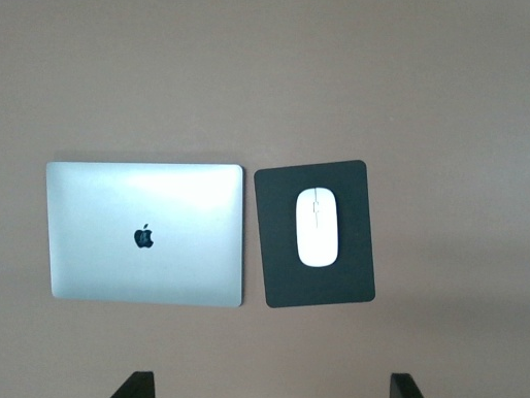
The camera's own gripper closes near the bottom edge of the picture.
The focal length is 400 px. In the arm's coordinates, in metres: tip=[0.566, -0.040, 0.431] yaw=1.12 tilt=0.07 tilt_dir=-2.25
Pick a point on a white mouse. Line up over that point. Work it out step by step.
White mouse: at (316, 202)
Spot straight below the gripper: (311, 264)
Offset right in the picture ~ 0.009 m
Offset up in the picture ~ 0.089 m
Picture right, in the arm's axes = (cos(yaw), sin(yaw)) = (cos(1.12), sin(1.12)) = (0.436, 0.900)
Picture up, in the arm's axes = (-sin(yaw), cos(yaw)) = (-0.900, 0.436)
Move = offset right * picture right + offset up * picture up = 0.009 * (0.436, 0.900) + 0.089 * (-0.900, 0.436) = (-0.076, 0.047) m
Goal = tip + move = (0.566, -0.040) + (-0.076, 0.047) = (0.490, 0.007) m
Distance to move = sqrt((-0.076)**2 + 0.047**2) = 0.089 m
Already lined up (within 0.02 m)? 0.089 >= 0.02, so no
